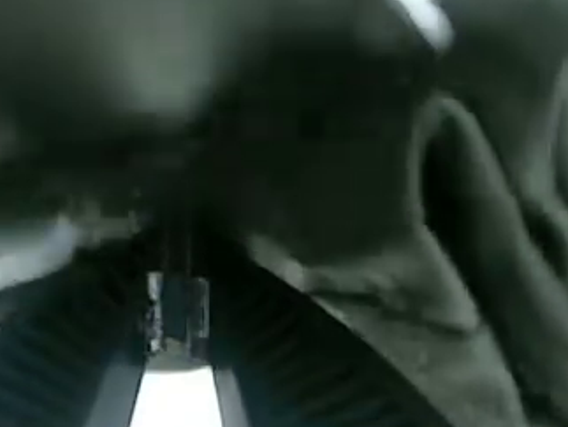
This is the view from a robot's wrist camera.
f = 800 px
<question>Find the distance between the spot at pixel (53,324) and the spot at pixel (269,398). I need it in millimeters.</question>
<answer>31 millimeters</answer>
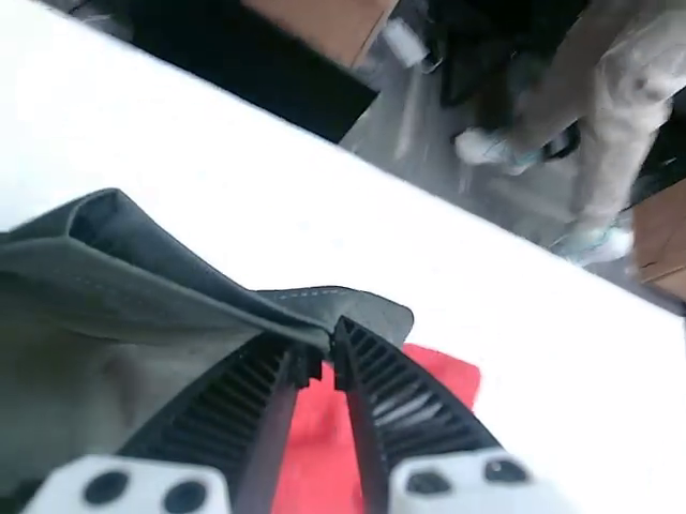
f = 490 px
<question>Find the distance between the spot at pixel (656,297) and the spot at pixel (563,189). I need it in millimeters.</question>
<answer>500 millimeters</answer>
